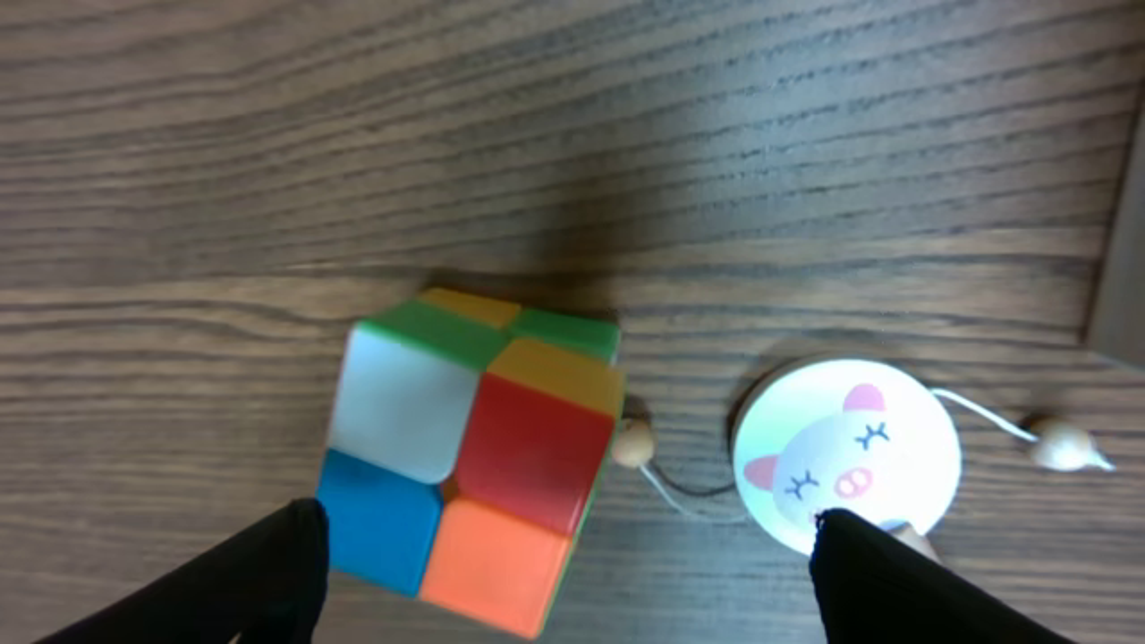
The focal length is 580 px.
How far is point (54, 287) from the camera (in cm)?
16.5
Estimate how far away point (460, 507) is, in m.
0.105
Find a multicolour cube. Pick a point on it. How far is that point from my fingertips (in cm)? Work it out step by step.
Where the fingertips would meet: at (569, 529), depth: about 9.5 cm
Multicolour cube: at (478, 403), depth: about 10.0 cm
Forward = object depth - fingertip depth = 10.0 - 9.5 = 0.5 cm
Right of the fingertips: about -1.6 cm
Down from the fingertips: about -2.0 cm
Straight-line distance = sqrt(forward^2 + right^2 + down^2) = sqrt(0.5^2 + (-1.6)^2 + (-2.0)^2) = 2.6 cm
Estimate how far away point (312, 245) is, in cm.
15.1
